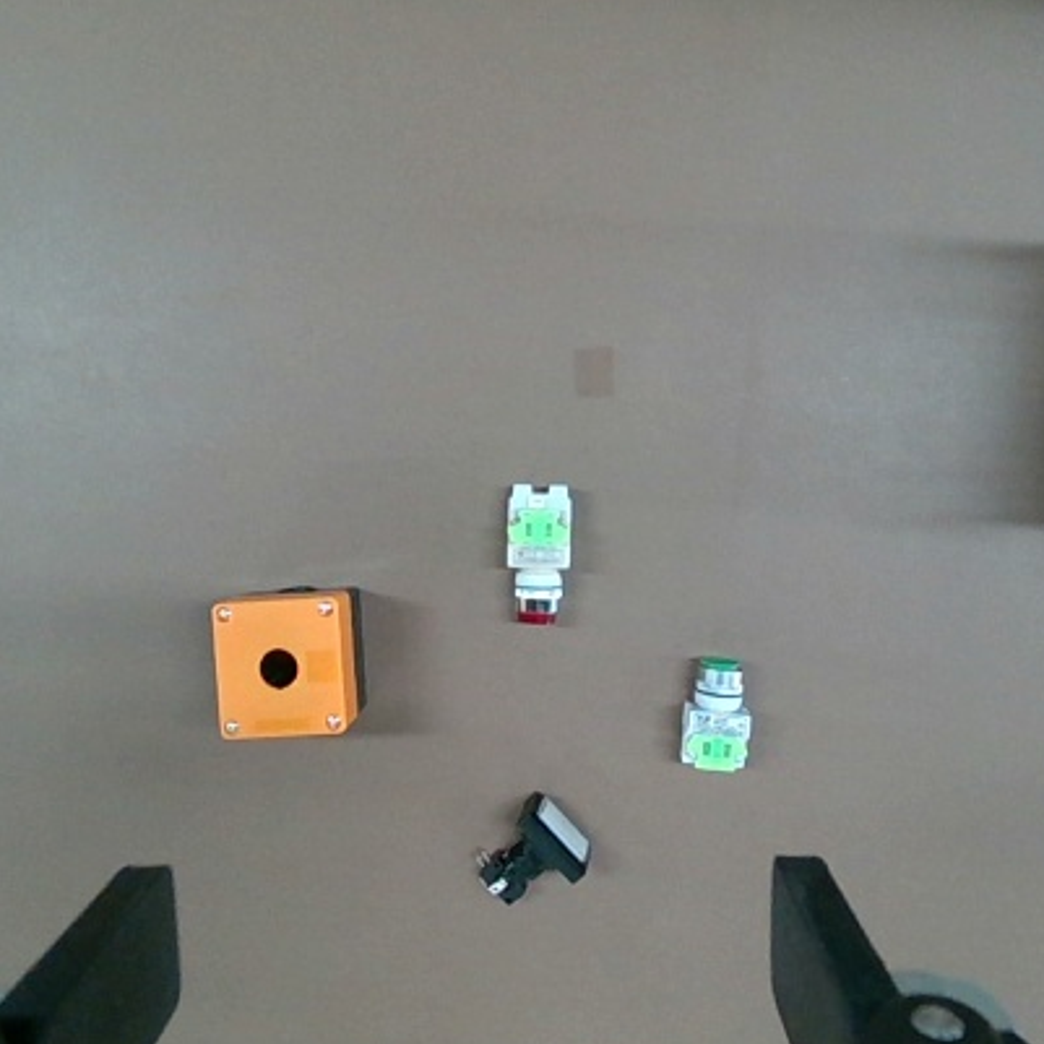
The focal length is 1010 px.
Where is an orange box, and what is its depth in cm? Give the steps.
Location: (285, 646)
Opposite edges: (217, 668), (360, 659)
Size in pixels = sqrt((360 - 217)^2 + (668 - 659)^2) = 143 px
Real size ≈ 7.9 cm
Distance from the camera = focal length * real size / size in pixels = 1010 * 7.9 / 143 = 55.8 cm
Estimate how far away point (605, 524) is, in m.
0.620
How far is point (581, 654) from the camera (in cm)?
62.2
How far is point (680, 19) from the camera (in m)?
0.611
